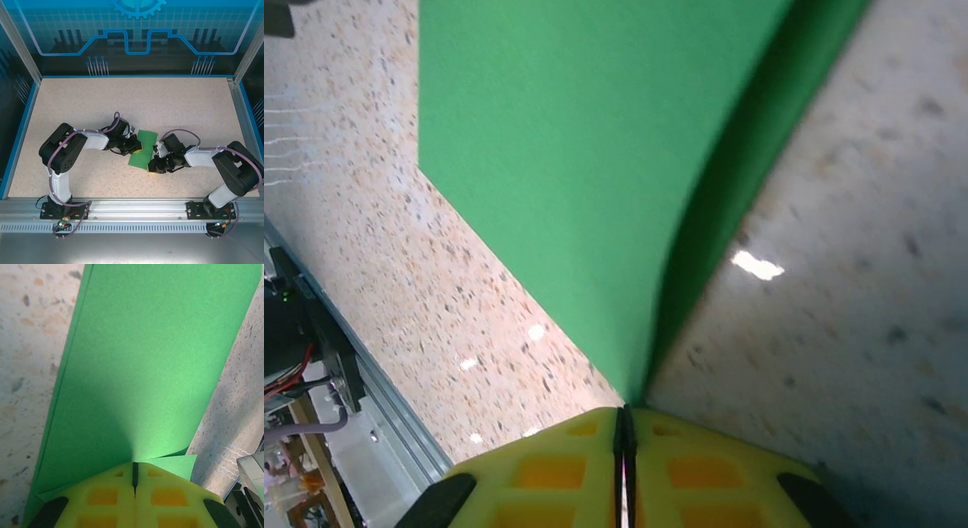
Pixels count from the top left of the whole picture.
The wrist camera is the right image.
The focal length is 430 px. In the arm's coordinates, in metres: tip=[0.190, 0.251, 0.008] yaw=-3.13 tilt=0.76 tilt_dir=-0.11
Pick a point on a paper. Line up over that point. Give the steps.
Paper: pixel (583, 154)
Spot straight below the gripper: (629, 423)
Offset right in the picture: about -0.010 m
Offset up in the picture: about 0.057 m
Picture right, in the arm's axes = (cos(yaw), sin(yaw)) = (cos(-3.13), sin(-3.13)) = (-1.000, -0.012)
Picture up, in the arm's axes = (-sin(yaw), cos(yaw)) = (0.012, -1.000)
Move = offset right * picture right + offset up * picture up = -0.010 * (-1.000, -0.012) + 0.057 * (0.012, -1.000) = (0.011, -0.057) m
Target = tip + move = (0.190, 0.251) + (0.011, -0.057) = (0.201, 0.194) m
Length of the move = sqrt(0.011^2 + (-0.057)^2) = 0.058 m
Lined up before the move (within 0.02 m)? 0.058 >= 0.02, so no
